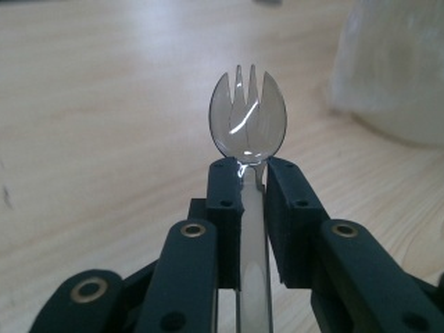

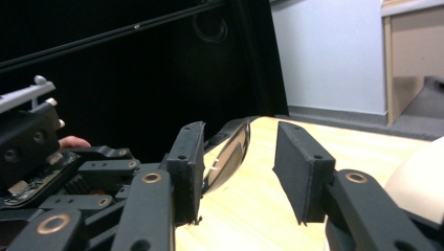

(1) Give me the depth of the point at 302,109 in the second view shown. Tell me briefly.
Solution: That's 190.8cm.
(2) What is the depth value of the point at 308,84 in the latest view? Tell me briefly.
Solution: 176.2cm from the camera.
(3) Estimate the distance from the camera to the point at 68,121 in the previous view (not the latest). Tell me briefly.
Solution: 23.7cm or so.
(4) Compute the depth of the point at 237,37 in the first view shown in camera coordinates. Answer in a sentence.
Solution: The point at 237,37 in the first view shown sits about 36.0cm away.
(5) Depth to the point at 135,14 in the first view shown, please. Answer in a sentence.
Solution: The point at 135,14 in the first view shown sits about 37.4cm away.
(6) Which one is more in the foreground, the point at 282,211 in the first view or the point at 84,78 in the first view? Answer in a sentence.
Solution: The nearer one is the point at 282,211 in the first view.
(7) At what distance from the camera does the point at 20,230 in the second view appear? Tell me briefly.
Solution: Its depth is about 12.4cm.
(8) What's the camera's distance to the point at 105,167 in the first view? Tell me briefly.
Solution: It's about 21.2cm away.
